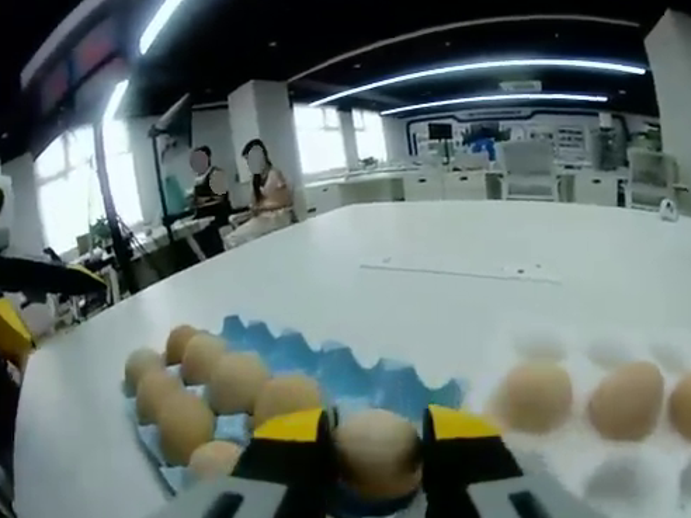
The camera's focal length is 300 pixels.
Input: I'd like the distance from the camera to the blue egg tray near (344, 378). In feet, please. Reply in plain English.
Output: About 0.6 ft.
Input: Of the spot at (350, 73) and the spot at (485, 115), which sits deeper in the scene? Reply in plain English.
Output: The more distant is the spot at (485, 115).
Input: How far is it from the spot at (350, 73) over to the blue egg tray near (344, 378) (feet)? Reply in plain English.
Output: Straight line: 17.5 ft.
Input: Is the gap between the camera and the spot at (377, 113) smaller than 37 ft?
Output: Yes
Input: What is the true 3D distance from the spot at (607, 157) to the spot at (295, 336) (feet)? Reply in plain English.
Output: I get 10.7 ft.
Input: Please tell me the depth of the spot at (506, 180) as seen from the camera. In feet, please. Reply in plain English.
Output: The camera is 6.7 ft from the spot at (506, 180).
